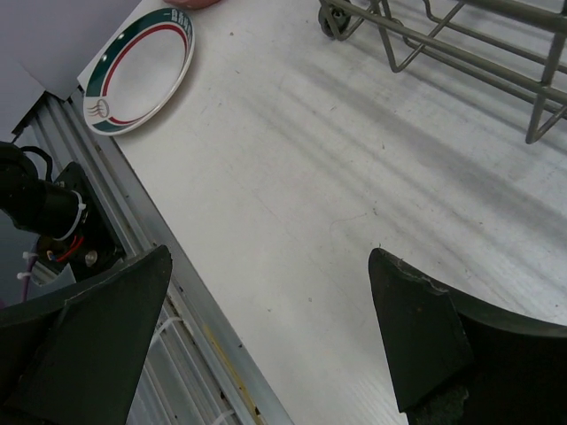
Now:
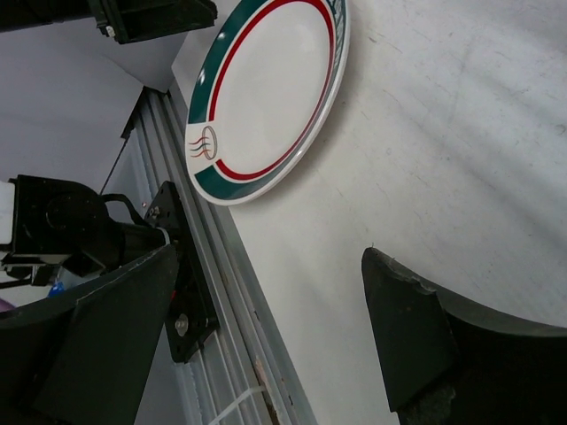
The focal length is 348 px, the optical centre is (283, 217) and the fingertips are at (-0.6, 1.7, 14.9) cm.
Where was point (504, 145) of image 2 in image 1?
[309, 131]
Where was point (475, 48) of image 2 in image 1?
[285, 79]
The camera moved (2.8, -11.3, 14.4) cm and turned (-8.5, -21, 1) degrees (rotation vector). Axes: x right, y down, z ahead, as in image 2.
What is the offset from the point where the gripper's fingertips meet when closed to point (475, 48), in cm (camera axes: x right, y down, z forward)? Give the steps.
Match in image 1: (285, 79)
Lens distortion: too large to triangulate
Depth ≈ 17.5 cm
Right of the camera ≈ 9.8 cm
Down from the camera ≈ -8.6 cm
From the fingertips = (right, down, depth) - fingertips = (9.8, -8.6, 17.5) - (-0.6, 1.7, 14.9) = (10.4, -10.3, 2.6) cm
Would closing now pinch that exact spot? no
